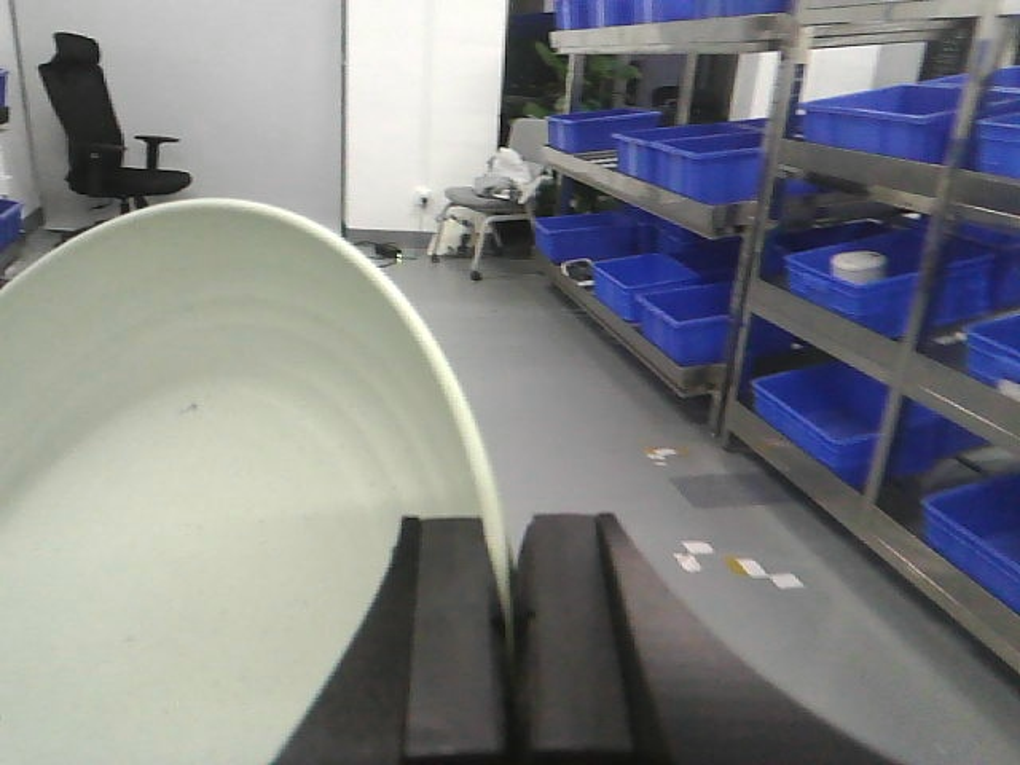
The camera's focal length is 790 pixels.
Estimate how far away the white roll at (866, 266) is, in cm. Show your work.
Real size ≈ 14.1 cm
Opposite edges: (831, 266), (886, 266)
Size in the image = 886 - 831 = 55 px
Distance from the camera = focal length * real size / size in the image = 790 * 14.1 / 55 = 202.5 cm
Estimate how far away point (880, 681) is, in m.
1.575
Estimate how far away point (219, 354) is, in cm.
18.3
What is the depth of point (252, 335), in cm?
17.8
